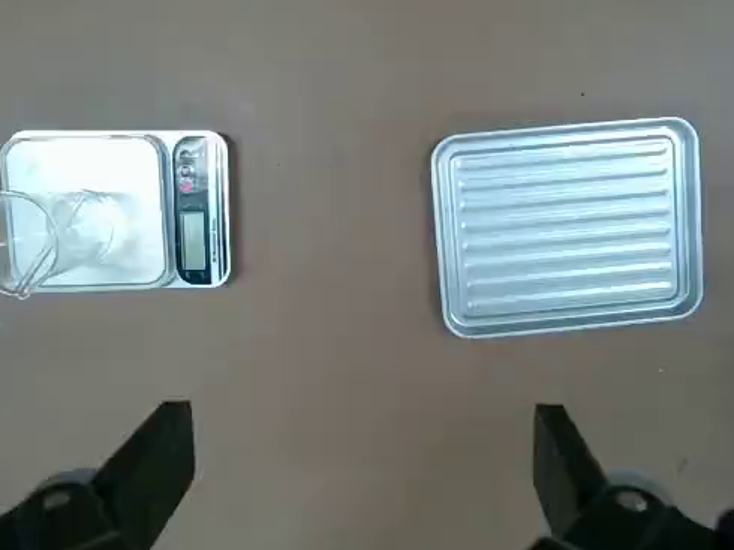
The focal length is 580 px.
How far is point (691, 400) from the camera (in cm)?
59.1
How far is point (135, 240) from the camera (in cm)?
54.4
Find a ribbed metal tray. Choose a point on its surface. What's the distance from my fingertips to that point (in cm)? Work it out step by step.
Where the fingertips would meet: at (367, 412), depth ≈ 15.6 cm
Ribbed metal tray: at (569, 224), depth ≈ 56.8 cm
Forward = object depth − fingertip depth = 56.8 − 15.6 = 41.2 cm
Right of the fingertips ≈ 17.6 cm
Down from the fingertips ≈ -5.1 cm
Distance = √(forward² + right² + down²) = √(41.2² + 17.6² + (-5.1)²) = 45.1 cm
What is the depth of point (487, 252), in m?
0.569
